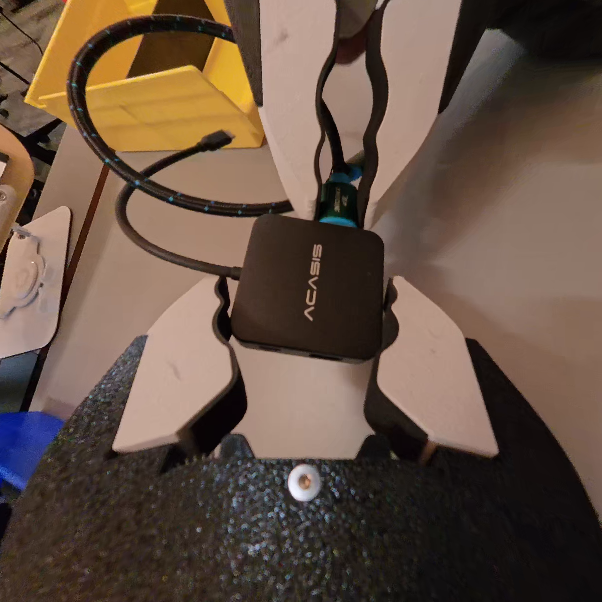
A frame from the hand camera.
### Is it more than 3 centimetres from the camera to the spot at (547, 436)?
yes

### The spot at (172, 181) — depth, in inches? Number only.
13.9

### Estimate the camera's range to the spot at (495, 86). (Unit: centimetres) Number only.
21.6

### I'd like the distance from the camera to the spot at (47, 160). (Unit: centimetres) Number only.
157.4

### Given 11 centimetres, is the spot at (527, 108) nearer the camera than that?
no

